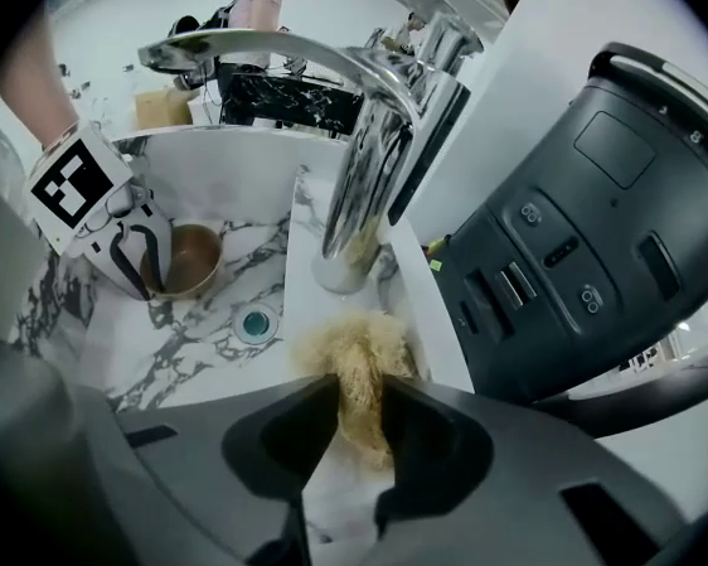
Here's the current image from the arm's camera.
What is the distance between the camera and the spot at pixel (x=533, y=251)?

32.7 cm.

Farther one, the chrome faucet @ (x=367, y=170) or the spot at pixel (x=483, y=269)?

The spot at pixel (x=483, y=269).

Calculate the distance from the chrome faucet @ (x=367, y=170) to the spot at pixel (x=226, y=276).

26.8 cm.

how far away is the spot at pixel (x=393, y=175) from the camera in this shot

8.2 cm.

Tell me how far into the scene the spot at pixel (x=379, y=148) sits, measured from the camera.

7.5 cm.

